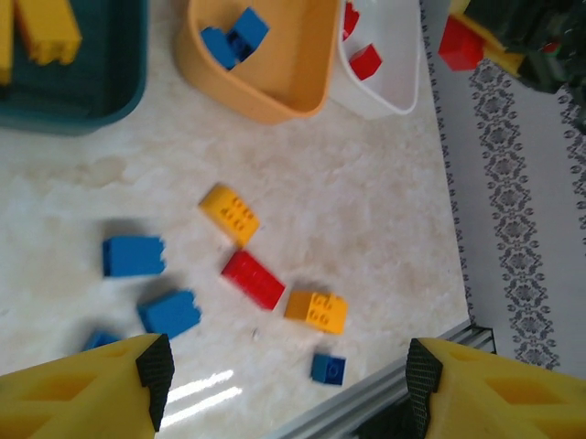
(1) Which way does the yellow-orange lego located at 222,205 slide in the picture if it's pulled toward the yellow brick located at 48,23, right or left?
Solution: left
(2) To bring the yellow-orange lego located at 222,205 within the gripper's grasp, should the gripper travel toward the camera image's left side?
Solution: yes
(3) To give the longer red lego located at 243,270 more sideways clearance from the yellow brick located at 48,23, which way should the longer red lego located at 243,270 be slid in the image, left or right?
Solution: right
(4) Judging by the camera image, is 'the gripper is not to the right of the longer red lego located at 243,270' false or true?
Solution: false
